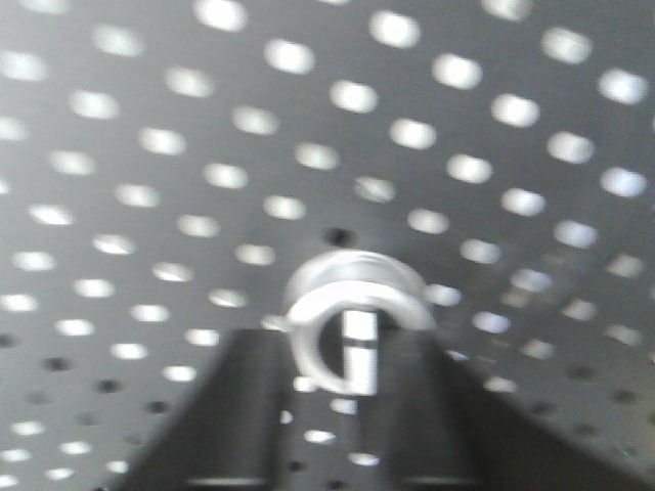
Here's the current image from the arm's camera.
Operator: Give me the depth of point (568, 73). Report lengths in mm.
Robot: Roughly 111 mm from the viewpoint.
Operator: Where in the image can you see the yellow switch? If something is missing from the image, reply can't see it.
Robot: can't see it
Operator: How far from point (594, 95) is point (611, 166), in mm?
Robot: Around 19 mm.
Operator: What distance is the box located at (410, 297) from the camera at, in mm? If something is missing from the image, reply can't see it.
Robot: can't see it
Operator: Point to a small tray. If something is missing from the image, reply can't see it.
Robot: can't see it
